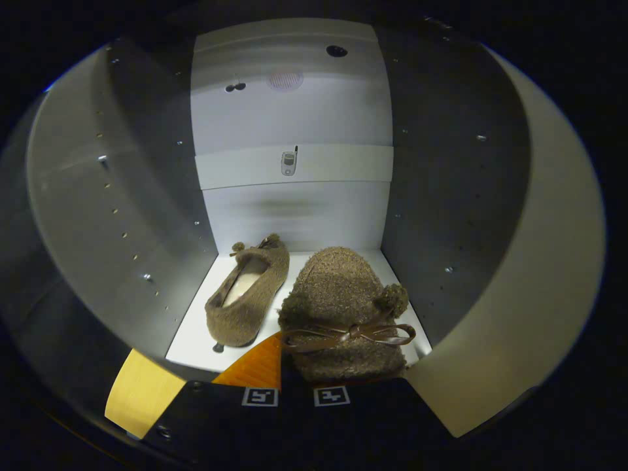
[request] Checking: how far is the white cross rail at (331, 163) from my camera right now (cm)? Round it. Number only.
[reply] 34
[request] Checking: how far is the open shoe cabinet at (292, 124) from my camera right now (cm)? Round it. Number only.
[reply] 30
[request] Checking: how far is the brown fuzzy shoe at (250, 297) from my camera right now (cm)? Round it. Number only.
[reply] 24
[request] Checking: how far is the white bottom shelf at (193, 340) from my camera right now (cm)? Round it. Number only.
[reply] 22
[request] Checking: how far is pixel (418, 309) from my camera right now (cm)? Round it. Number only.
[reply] 27
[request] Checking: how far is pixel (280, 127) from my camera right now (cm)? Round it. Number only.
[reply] 30
